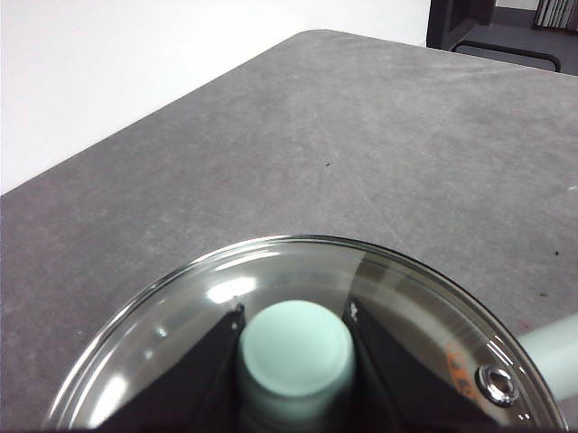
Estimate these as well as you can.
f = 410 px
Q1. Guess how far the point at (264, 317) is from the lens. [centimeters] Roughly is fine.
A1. around 10 cm

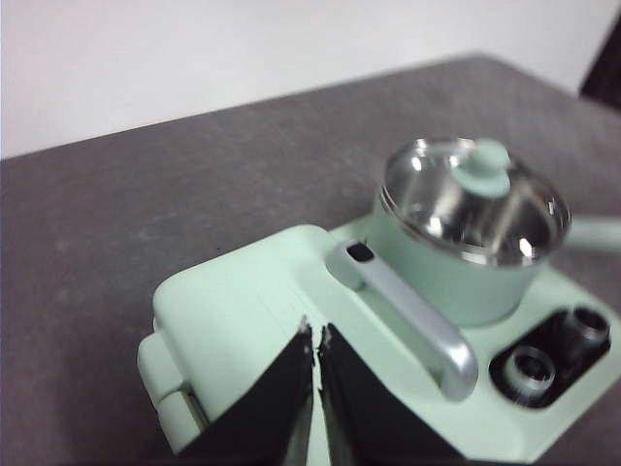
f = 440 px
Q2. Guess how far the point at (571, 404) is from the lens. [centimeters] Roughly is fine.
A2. around 33 cm

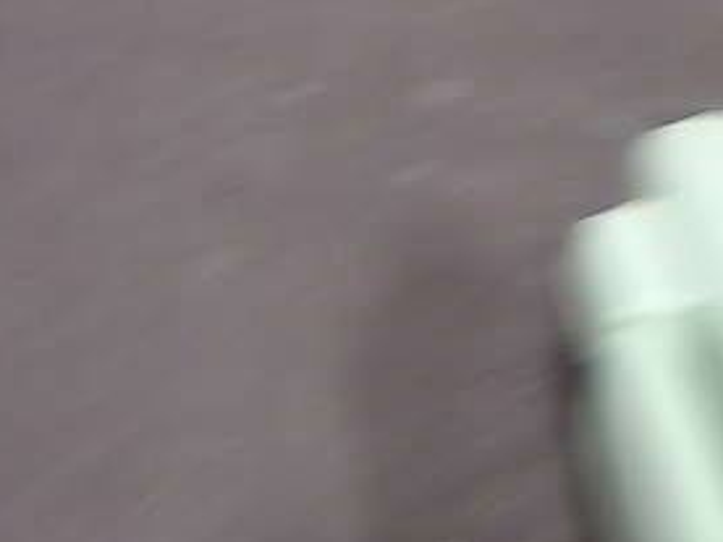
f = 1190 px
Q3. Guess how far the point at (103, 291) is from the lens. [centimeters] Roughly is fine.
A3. around 43 cm

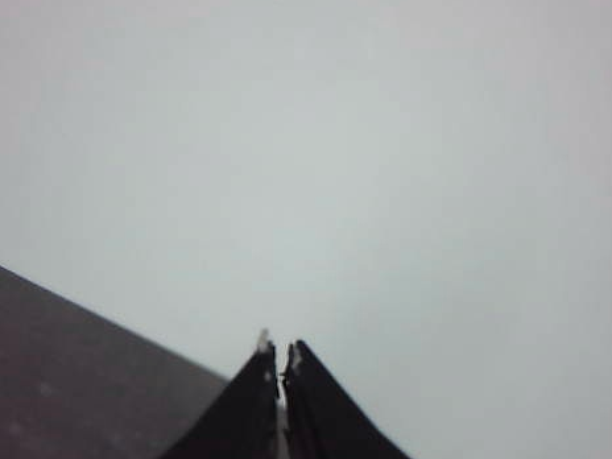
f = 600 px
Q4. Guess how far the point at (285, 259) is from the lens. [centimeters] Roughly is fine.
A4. around 82 cm

